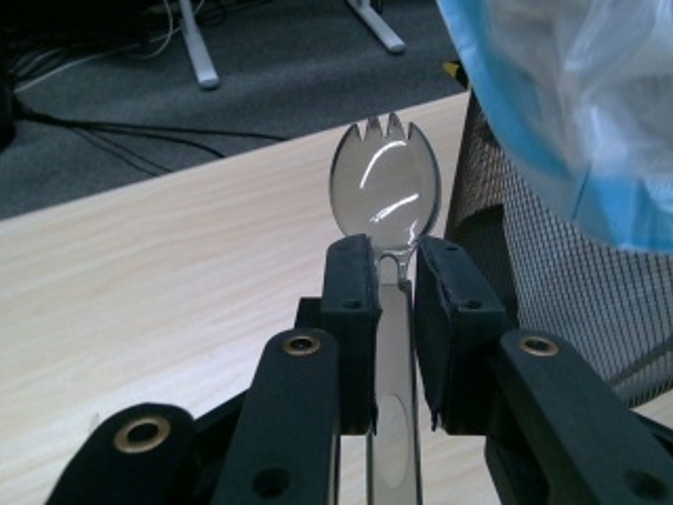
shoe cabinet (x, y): Not in view
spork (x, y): (385,198)
